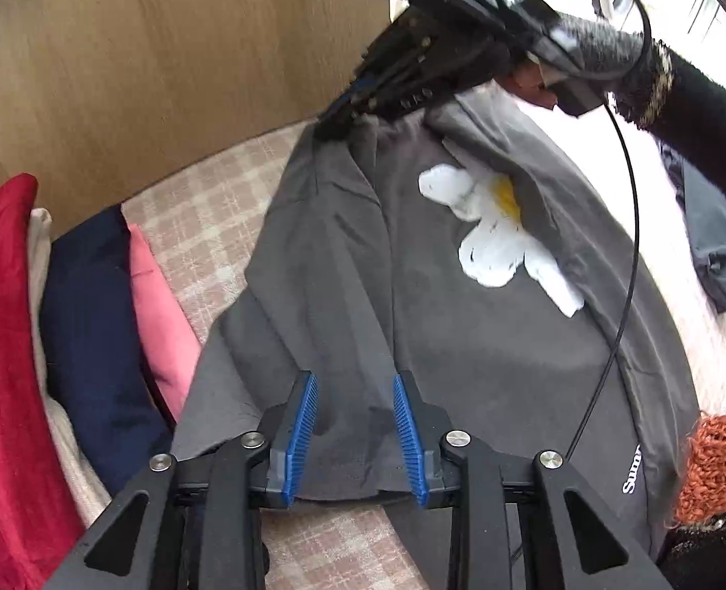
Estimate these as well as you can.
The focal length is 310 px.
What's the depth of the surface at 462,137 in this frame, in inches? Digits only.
9.9
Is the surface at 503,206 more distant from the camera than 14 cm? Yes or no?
yes
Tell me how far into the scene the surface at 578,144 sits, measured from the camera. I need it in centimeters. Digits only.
30.9
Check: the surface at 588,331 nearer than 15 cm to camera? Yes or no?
no
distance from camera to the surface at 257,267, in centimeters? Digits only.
20.0
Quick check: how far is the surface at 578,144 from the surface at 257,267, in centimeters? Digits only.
41.9
